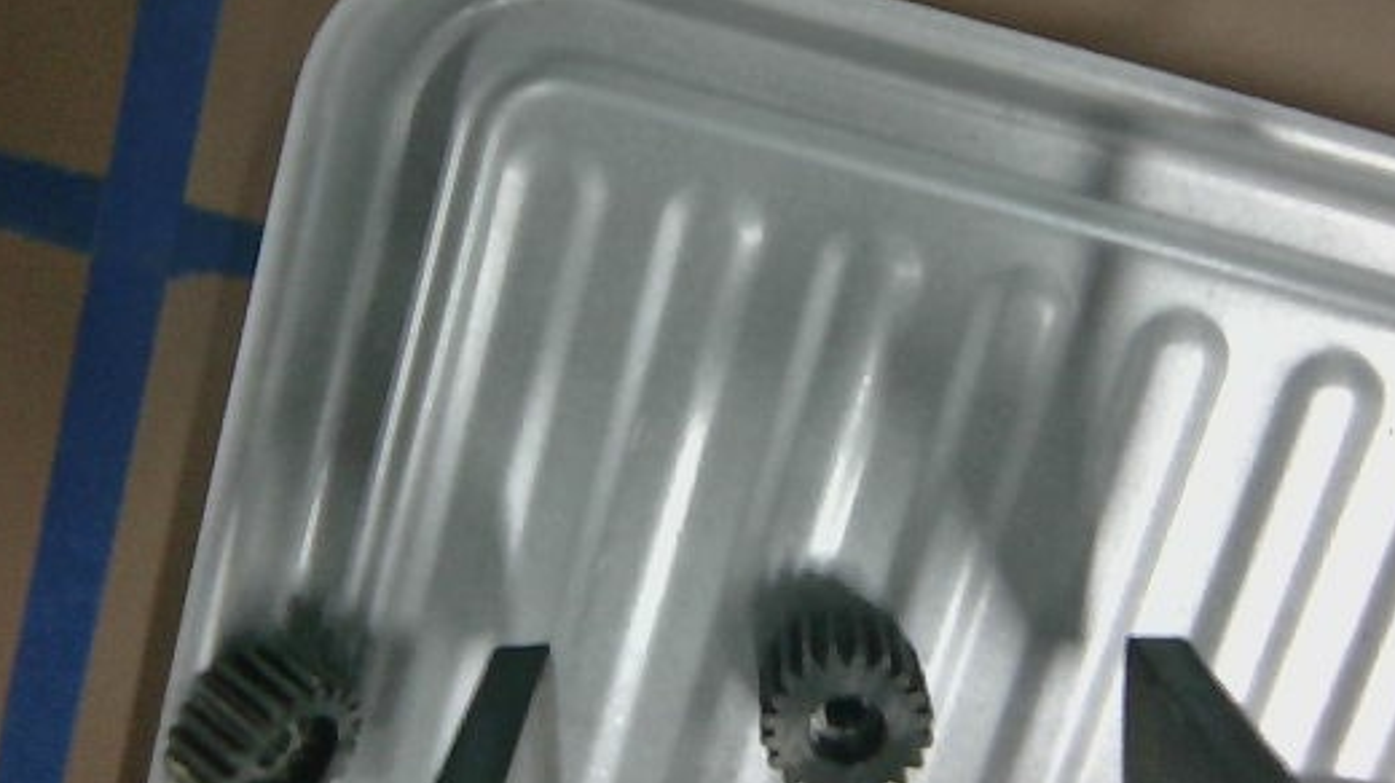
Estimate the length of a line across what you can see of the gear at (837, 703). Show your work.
True span ≈ 2.0 cm
Endpoints: (763, 703), (929, 703)
Span in the image = 929 - 763 = 166 px
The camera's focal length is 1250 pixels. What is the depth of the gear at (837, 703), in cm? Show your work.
Distance = focal length · true span / span in the image = 1250 · 2.0 / 166 = 15.1 cm
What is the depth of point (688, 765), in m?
0.167
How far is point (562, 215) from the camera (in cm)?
15.6
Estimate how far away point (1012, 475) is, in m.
0.160
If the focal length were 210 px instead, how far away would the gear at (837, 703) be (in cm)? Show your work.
Distance = focal length · true span / span in the image = 210 · 2.0 / 166 = 2.5 cm
